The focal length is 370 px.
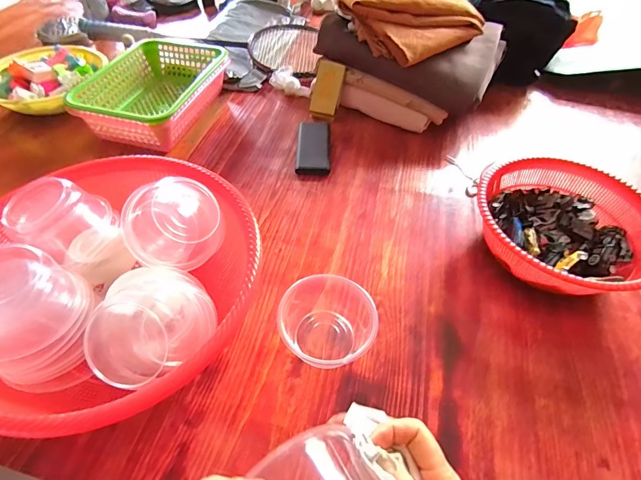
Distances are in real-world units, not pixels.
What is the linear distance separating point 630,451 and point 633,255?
0.252 m

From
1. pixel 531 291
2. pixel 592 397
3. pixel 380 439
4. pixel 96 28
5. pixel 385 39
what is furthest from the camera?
pixel 96 28

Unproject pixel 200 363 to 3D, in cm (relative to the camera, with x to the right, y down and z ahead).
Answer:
(-11.1, 11.4, 33.9)

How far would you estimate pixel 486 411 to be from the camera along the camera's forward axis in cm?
43.7

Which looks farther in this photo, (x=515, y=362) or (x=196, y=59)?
(x=196, y=59)

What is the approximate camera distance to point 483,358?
0.477m

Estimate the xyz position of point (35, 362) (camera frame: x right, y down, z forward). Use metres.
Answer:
(-0.289, 0.124, 0.360)

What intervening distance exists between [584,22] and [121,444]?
1.355 metres

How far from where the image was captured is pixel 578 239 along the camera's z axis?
539 mm

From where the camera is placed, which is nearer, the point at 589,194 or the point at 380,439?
the point at 380,439

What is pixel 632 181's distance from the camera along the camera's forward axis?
2.314 feet

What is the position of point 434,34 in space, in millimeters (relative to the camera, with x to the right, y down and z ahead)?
(204, -371, 688)

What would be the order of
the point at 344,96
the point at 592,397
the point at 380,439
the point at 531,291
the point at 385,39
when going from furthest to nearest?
the point at 344,96
the point at 385,39
the point at 531,291
the point at 592,397
the point at 380,439

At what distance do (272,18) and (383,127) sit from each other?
559 millimetres

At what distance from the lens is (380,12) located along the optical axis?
685 mm

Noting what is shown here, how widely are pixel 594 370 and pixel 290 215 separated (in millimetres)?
456

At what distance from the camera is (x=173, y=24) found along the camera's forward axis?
44.34 inches

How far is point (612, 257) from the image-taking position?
51.1cm

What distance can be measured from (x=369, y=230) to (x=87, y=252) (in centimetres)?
39.9

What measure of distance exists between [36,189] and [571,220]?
0.711 metres

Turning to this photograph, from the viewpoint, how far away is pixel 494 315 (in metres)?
0.515

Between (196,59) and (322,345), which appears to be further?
(196,59)

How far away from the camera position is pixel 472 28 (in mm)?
714
